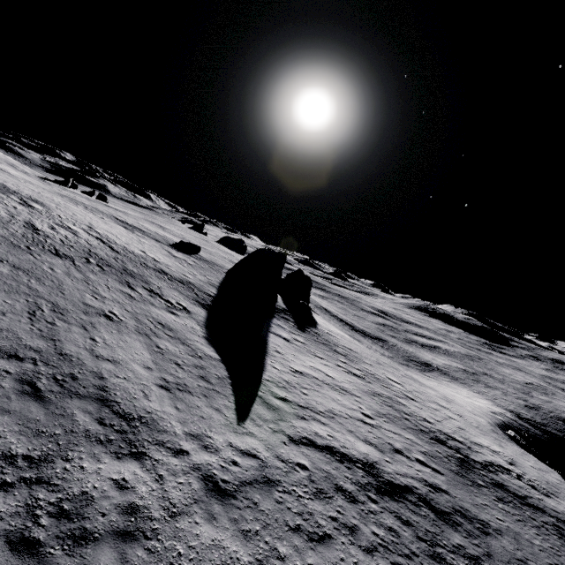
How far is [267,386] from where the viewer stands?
588 inches

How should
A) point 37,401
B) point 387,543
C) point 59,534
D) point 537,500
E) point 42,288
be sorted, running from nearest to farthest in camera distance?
point 59,534 → point 37,401 → point 387,543 → point 42,288 → point 537,500

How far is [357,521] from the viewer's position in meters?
9.02

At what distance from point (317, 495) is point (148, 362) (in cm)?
820

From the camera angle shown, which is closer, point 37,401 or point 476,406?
point 37,401

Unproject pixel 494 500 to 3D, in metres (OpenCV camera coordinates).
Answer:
(10.41, 10.67, 13.85)

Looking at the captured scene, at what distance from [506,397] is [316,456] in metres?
84.9

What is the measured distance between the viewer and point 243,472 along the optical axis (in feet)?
29.5

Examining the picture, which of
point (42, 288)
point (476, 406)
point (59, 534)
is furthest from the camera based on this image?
point (476, 406)

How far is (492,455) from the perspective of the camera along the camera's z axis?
19156mm

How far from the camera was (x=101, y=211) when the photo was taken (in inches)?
1511

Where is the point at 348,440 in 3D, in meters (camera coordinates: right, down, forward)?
(3.11, 7.45, 13.36)

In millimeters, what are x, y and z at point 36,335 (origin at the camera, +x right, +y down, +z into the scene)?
(-8649, 1879, 9938)

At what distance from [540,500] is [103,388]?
23153 millimetres

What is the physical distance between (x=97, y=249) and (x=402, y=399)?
2543 cm

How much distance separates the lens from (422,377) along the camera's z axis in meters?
61.8

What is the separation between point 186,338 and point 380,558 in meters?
12.1

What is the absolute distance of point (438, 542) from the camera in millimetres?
9633

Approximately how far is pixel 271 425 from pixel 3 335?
33.0ft

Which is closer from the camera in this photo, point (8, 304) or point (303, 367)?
point (8, 304)

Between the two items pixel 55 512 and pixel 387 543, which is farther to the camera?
pixel 387 543

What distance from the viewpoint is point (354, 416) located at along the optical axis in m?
15.9

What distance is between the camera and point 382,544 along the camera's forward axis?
28.2 ft
